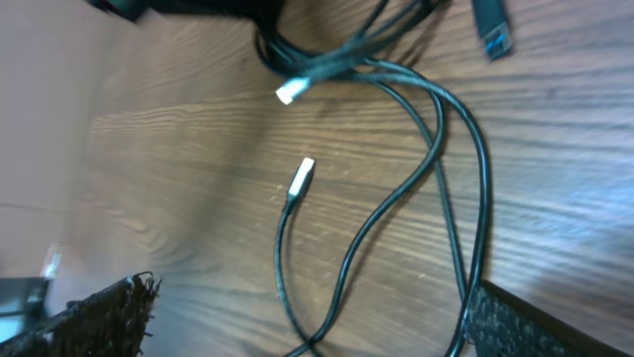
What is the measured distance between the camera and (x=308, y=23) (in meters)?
0.272

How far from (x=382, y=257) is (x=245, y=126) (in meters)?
0.188

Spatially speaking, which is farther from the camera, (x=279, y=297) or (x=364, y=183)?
(x=279, y=297)

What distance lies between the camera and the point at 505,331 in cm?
7.7

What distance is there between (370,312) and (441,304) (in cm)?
4.2

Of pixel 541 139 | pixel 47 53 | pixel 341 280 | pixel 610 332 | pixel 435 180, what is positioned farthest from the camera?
pixel 47 53

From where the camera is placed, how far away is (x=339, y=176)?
21.9 cm

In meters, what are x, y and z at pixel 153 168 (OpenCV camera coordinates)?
(-0.224, -0.012, 0.444)

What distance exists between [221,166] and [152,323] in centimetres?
20.3

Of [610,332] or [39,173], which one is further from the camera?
[39,173]

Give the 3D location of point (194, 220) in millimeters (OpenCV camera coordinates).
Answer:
(-127, 46, 340)

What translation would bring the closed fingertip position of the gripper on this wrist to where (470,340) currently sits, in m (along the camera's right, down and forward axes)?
(0.072, 0.041, 0.053)

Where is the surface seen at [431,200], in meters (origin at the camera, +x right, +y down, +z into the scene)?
(0.063, 0.013, 0.174)

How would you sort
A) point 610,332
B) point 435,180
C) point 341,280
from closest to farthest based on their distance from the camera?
point 610,332 → point 435,180 → point 341,280

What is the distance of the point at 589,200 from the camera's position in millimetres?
129

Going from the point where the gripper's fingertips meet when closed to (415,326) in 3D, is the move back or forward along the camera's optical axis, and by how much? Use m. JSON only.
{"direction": "forward", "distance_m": 0.072}

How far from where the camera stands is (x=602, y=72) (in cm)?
13.4

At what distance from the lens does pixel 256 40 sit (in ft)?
1.060

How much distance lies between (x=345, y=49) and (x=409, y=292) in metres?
0.155

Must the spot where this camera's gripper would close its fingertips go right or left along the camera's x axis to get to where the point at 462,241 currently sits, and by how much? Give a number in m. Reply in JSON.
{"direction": "right", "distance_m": 0.074}

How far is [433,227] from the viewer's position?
170 millimetres

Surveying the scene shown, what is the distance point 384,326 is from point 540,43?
0.164 m

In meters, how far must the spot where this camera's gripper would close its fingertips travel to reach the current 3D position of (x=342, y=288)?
0.111

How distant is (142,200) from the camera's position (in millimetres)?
450

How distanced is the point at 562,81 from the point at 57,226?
0.931m

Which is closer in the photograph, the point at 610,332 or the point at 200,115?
the point at 610,332

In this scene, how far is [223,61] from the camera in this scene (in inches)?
14.33
